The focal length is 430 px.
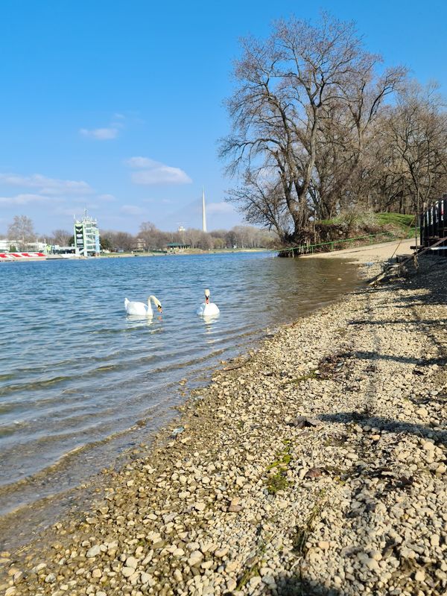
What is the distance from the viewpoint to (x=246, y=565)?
9.24 ft

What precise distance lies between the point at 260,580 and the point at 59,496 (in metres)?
2.25

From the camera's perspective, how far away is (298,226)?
47.3 metres

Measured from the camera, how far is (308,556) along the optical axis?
281 centimetres

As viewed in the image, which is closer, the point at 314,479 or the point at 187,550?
the point at 187,550

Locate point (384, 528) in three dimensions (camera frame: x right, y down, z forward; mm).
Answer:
(1115, 1594, 2951)

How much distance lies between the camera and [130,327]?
12.6 meters

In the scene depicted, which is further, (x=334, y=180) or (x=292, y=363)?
(x=334, y=180)

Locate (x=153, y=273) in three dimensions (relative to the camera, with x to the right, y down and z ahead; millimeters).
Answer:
(-6993, -2479, 42406)

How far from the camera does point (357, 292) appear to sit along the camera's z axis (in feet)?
54.6

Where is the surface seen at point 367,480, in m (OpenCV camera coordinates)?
(1.20, 1.53, 3.56)

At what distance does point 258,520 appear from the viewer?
3.28 meters

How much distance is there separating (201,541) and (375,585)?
1.23 metres

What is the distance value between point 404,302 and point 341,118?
144 feet

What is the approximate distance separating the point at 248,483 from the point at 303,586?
1.27 meters

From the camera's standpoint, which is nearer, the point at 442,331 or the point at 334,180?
the point at 442,331

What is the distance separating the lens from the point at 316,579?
2.61 m

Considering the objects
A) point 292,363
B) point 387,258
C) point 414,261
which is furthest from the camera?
point 387,258

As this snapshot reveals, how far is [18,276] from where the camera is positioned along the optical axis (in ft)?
152

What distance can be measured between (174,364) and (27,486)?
432cm

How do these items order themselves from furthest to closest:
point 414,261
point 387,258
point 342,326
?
point 387,258
point 414,261
point 342,326

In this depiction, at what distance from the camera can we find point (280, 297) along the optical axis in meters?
17.4

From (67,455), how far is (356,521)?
3.24 meters
